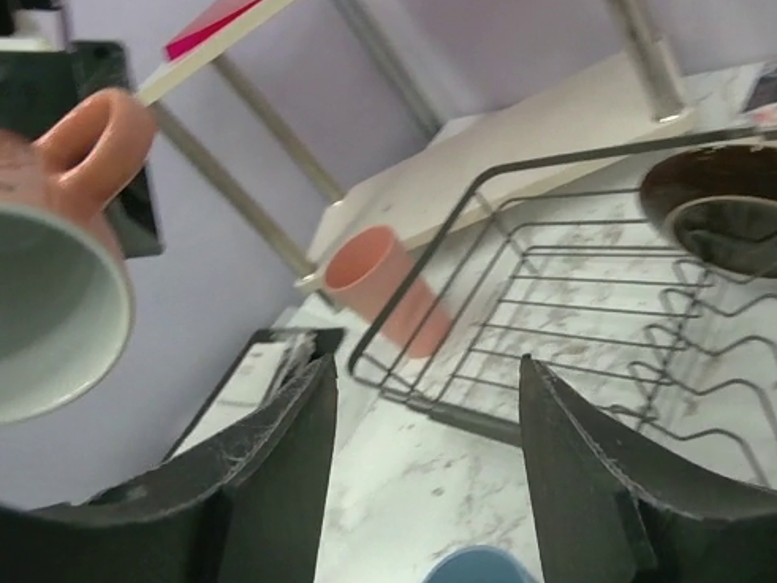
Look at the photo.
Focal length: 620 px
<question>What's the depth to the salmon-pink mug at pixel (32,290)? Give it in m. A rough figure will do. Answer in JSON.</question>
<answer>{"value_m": 0.19}</answer>
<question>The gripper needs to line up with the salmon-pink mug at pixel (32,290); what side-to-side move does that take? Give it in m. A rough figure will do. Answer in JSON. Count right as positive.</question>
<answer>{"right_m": -0.12}</answer>
